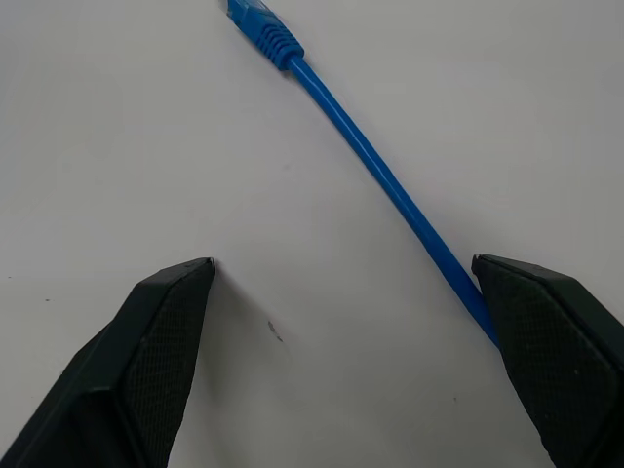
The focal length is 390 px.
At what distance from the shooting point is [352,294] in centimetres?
9.9

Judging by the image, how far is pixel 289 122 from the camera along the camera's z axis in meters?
0.113

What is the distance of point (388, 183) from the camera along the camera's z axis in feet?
0.329

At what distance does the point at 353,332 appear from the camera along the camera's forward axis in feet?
0.319

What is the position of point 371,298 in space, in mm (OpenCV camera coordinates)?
(17, 17, 99)

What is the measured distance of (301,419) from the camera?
0.092 metres

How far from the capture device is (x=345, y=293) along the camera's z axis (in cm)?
9.9

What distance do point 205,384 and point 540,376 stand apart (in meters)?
0.073

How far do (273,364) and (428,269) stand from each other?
0.047m

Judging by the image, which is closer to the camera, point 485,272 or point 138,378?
point 138,378

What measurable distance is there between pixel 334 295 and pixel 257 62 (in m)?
0.076

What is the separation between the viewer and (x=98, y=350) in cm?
6.0

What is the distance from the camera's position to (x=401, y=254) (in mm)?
102

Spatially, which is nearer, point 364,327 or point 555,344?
point 555,344

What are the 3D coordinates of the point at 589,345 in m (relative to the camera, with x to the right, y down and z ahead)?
(0.045, 0.018, 0.060)

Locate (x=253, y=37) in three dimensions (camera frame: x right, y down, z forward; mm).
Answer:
(-16, -58, 112)

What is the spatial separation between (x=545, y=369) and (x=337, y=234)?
5.5cm

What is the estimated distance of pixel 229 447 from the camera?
0.293ft

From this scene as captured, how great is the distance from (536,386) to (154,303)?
7.3cm

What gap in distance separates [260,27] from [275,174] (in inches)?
1.68
